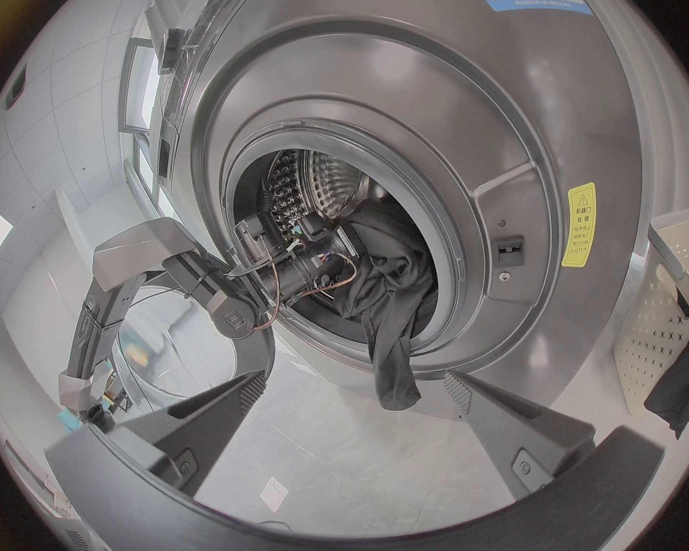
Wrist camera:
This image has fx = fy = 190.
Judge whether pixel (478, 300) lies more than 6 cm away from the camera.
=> Yes.
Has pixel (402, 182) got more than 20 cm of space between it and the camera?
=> No.
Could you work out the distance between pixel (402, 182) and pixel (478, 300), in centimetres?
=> About 11.5 cm.
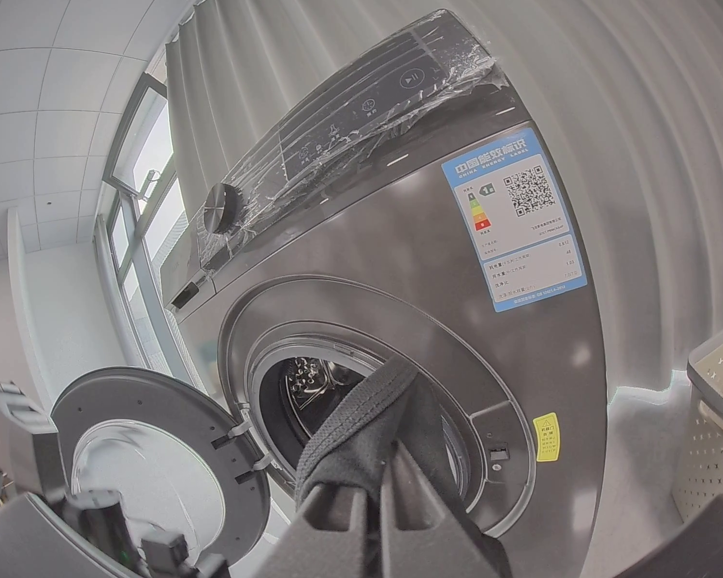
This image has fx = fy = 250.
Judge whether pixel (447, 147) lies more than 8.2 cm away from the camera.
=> Yes.
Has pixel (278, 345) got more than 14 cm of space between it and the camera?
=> Yes.
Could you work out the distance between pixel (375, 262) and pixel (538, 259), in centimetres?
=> About 11.5 cm.
